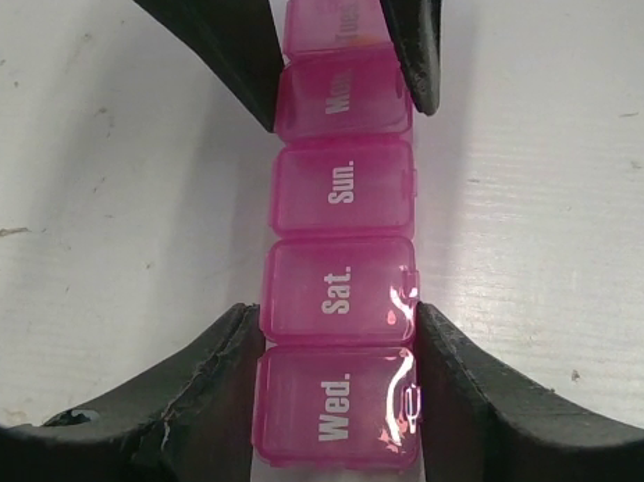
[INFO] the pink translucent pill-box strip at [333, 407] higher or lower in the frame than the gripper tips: Lower.
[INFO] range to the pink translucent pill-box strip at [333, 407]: 127 millimeters.
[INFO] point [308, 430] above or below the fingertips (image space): Below.
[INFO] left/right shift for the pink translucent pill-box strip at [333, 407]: 1 millimeter left.
